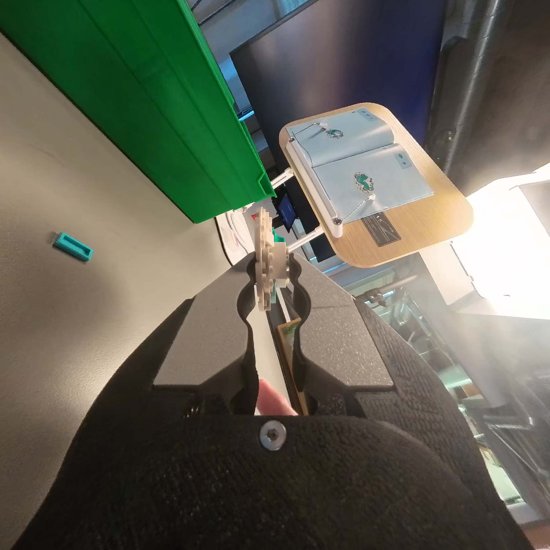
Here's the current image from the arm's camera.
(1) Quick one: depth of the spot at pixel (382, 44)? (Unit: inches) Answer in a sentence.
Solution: The photo places the spot at pixel (382, 44) at a depth of 42.6 inches.
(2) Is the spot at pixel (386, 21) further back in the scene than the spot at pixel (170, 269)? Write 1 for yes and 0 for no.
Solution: 1
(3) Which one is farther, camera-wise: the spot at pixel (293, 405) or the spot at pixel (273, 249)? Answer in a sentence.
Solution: In this photo, of the spot at pixel (293, 405) and the spot at pixel (273, 249), the more distant one is the spot at pixel (293, 405).
